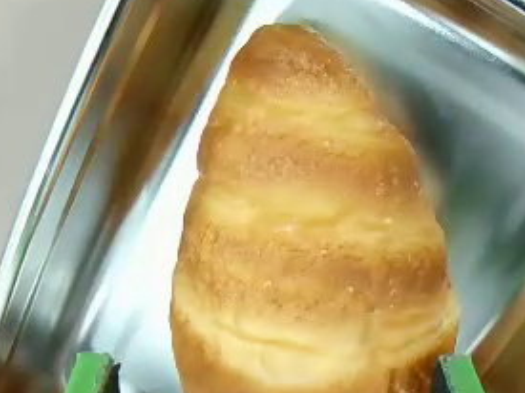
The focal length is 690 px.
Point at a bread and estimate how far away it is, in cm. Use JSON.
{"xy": [314, 308], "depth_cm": 14.1}
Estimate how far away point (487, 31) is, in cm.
15.7
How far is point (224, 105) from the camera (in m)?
0.152
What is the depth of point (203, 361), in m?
0.150
